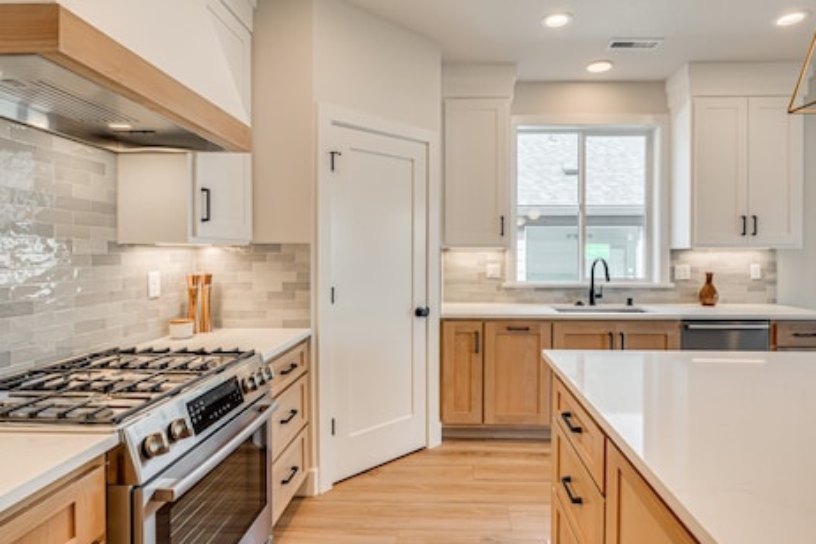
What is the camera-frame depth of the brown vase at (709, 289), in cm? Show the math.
Opposite edges: (708, 271), (708, 306)
Real size across the view: about 27.0 cm
Size in pixels = 306 - 271 = 35 px
Focal length: about 490 px
Distance = focal length * real size / size in pixels = 490 * 27.0 / 35 = 378.0 cm
